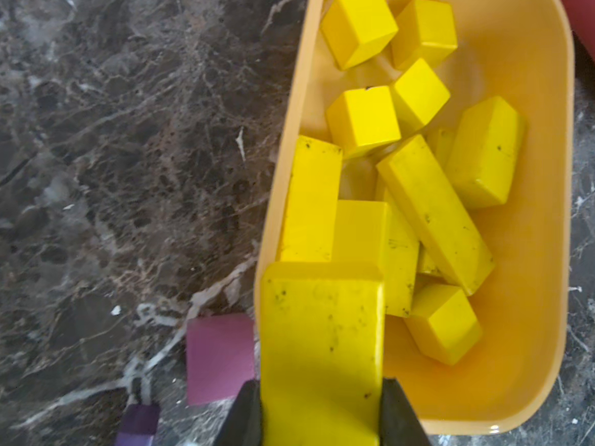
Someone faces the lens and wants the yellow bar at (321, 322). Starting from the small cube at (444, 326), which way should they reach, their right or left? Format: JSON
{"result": "right"}
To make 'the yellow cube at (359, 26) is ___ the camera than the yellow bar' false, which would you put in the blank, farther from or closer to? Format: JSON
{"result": "closer to"}
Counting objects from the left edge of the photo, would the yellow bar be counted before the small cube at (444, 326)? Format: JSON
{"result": "yes"}
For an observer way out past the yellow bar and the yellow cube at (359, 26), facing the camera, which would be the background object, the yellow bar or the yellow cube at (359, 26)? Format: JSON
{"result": "the yellow bar"}
